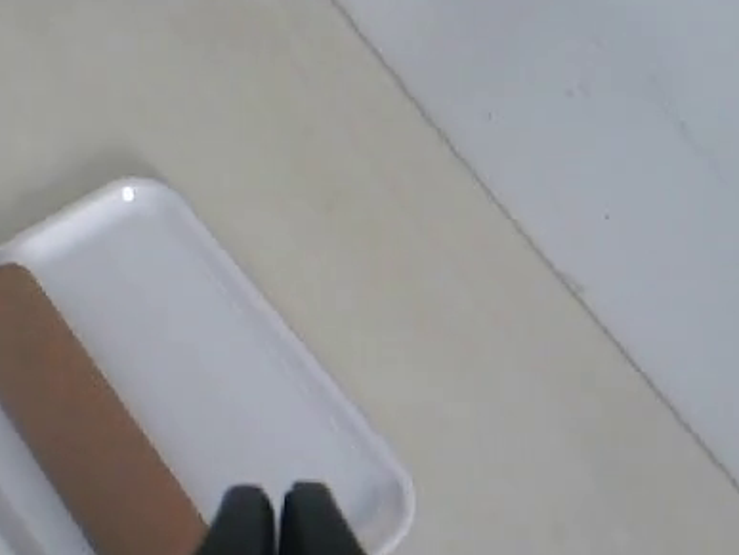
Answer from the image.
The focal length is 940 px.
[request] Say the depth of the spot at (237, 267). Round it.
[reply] 55cm
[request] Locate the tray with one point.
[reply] (285, 370)
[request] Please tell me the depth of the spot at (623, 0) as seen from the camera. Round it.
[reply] 48cm
